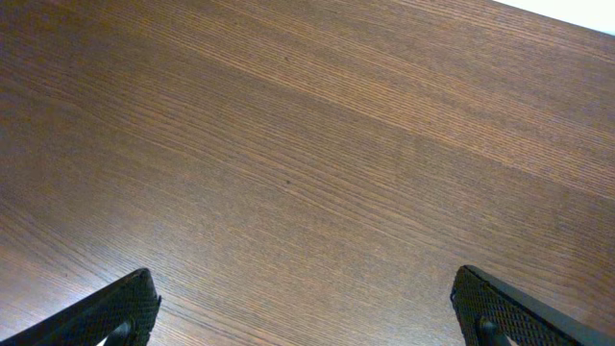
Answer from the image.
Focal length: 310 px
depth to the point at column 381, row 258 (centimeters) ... 31.1
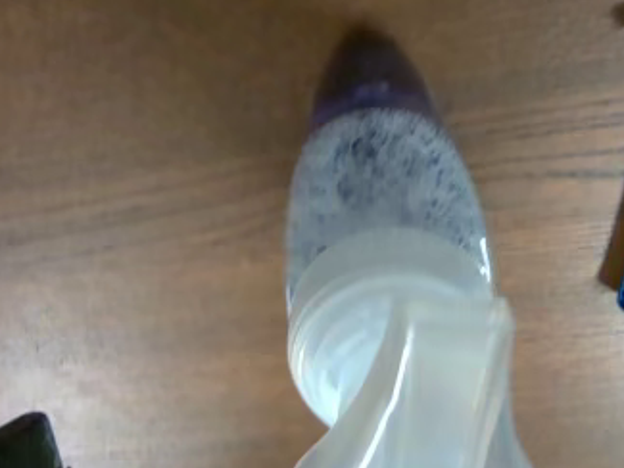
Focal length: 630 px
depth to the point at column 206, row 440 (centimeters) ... 29.7
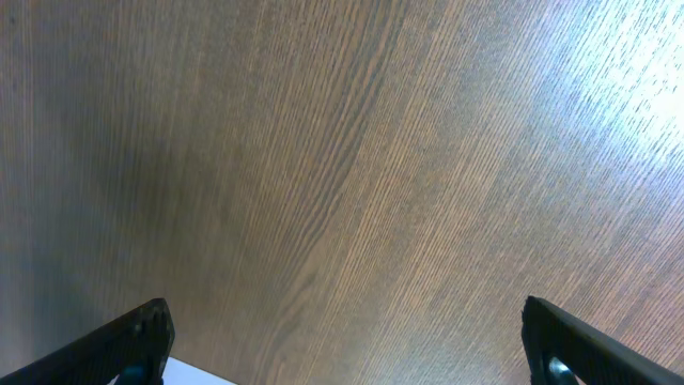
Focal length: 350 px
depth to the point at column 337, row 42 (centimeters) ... 24.1
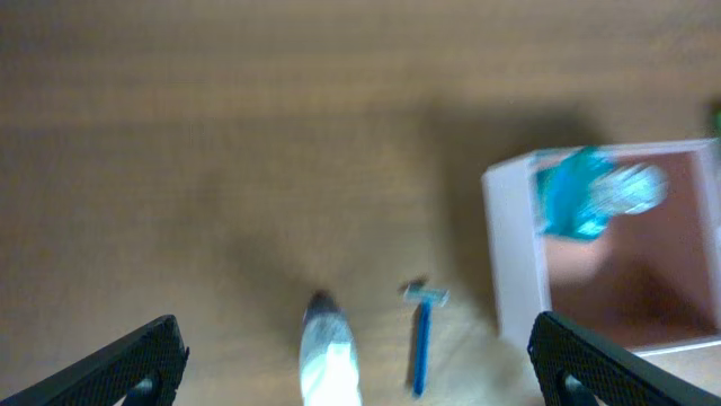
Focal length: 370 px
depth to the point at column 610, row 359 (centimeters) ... 6.8
